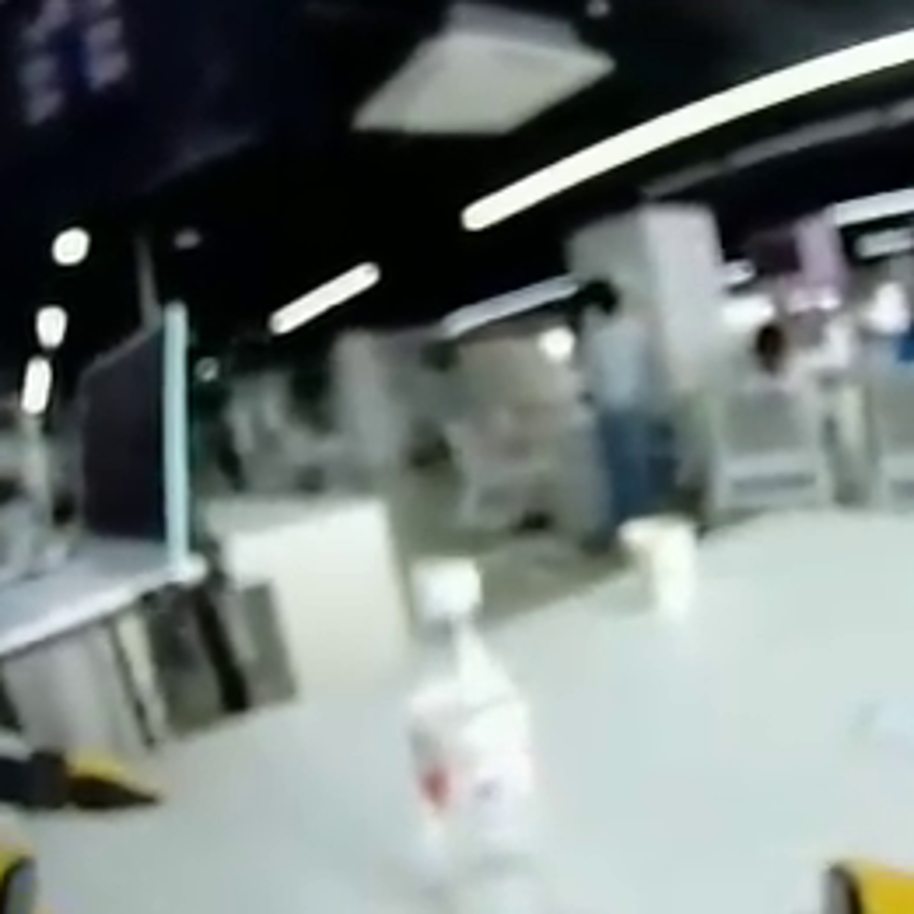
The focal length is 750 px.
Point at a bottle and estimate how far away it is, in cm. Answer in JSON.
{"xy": [471, 712], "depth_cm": 32.6}
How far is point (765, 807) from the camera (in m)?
0.38
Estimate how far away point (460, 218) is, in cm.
480.1
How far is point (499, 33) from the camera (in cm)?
253.0
